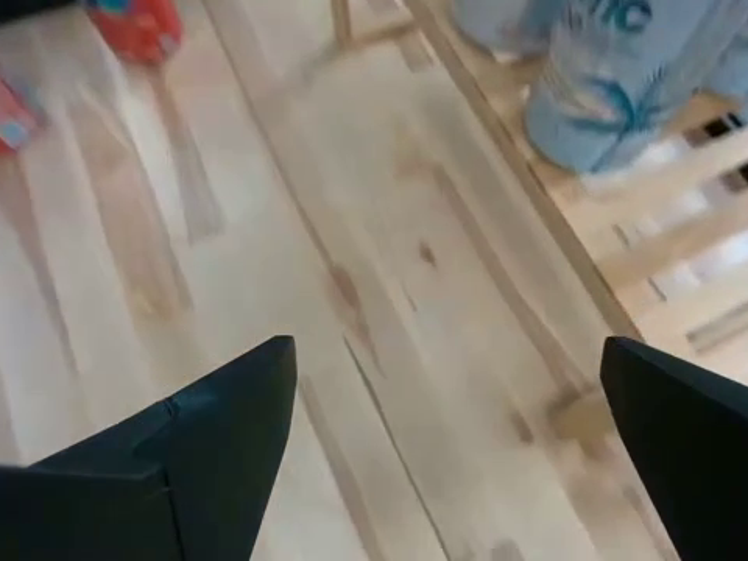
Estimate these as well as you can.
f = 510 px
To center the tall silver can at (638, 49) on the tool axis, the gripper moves 2.3 inches right and 2.6 inches up.
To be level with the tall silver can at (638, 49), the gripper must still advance 2.9 inches.
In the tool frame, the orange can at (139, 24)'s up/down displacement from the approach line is 4.1 inches up.
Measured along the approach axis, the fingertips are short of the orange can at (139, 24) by 13.9 inches.
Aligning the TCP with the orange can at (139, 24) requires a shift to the left.
